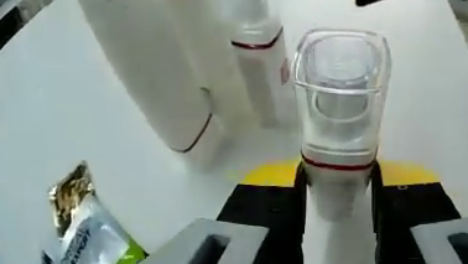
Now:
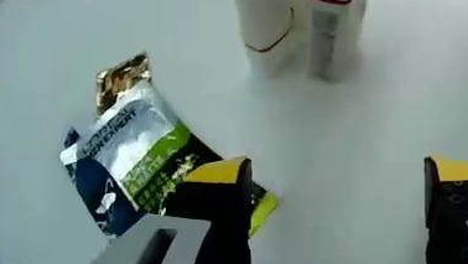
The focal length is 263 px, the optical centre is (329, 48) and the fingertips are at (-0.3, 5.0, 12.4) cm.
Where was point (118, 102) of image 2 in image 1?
[73, 221]
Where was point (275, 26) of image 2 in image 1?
[191, 122]
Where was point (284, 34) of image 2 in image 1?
[206, 122]
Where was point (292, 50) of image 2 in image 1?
[223, 133]
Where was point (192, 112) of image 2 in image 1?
[139, 222]
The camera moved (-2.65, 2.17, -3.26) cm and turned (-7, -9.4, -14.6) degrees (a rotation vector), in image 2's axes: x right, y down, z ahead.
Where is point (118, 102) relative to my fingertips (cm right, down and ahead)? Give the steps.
In image 1: (73, 221)
Lens distortion: too large to triangulate
Depth by eye ≈ 17.0 cm
Right of the camera ≈ -18.5 cm
Down from the camera ≈ 4.7 cm
Offset = (right, down, depth) - fingertips = (-18.5, 4.7, 17.0) - (-0.3, 5.0, 12.4) = (-18.2, -0.3, 4.6) cm
Would the fingertips close on that exact spot? no
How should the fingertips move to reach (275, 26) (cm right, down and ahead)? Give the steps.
In image 1: (191, 122)
Lens distortion: too large to triangulate
Depth by eye ≈ 18.6 cm
Right of the camera = (x - centre x) × depth / focal length = (275 - 329) × 18.6 / 263 = -3.8 cm
Down from the camera = (y - centre y) × depth / focal length = (26 - 48) × 18.6 / 263 = -1.6 cm
Offset = (right, down, depth) - fingertips = (-3.8, -1.6, 18.6) - (-0.3, 5.0, 12.4) = (-3.5, -6.6, 6.2) cm
Would the fingertips close on that exact spot? no
